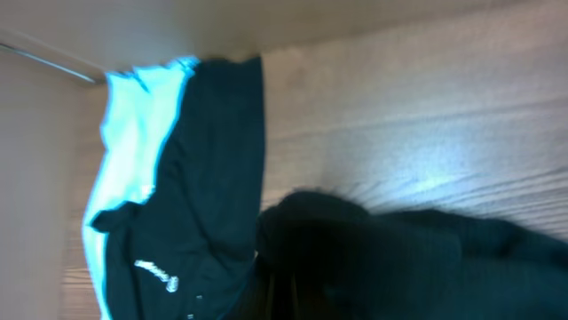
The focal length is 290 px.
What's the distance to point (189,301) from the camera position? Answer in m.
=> around 0.461 m
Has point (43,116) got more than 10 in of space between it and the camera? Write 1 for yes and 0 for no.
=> 1
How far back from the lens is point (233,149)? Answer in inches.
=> around 19.4 in
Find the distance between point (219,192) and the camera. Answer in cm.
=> around 48.2 cm
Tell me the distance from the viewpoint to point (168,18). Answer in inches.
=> around 16.2 in
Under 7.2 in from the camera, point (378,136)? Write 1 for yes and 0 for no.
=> 0
